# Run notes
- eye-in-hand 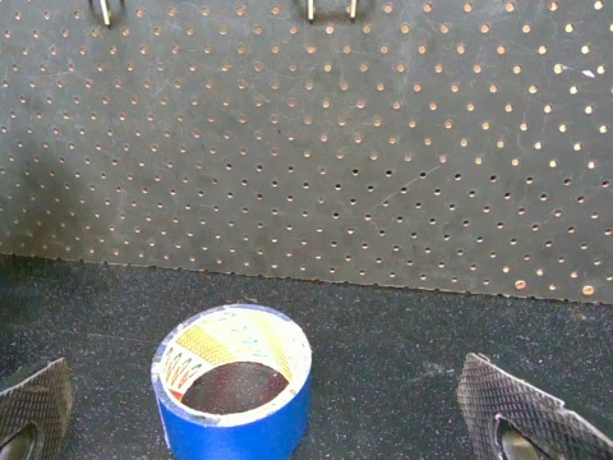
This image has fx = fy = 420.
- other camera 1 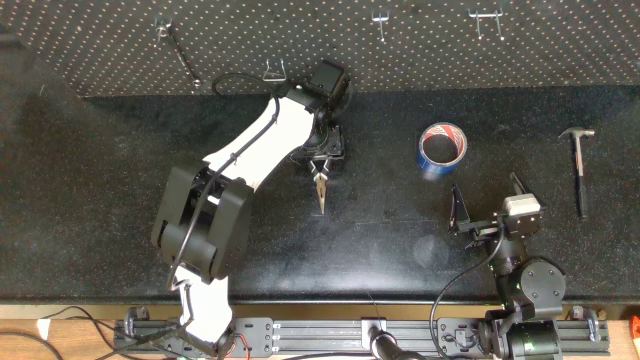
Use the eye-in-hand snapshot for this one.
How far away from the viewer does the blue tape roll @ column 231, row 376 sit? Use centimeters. About 28.0 centimeters.
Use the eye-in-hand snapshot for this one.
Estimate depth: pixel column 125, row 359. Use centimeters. About 29.1 centimeters.
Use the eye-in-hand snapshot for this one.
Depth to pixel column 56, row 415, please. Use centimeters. About 8.5 centimeters.
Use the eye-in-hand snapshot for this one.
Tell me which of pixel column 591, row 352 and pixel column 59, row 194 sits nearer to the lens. Pixel column 591, row 352.
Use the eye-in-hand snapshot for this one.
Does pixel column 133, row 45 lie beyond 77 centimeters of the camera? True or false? False.
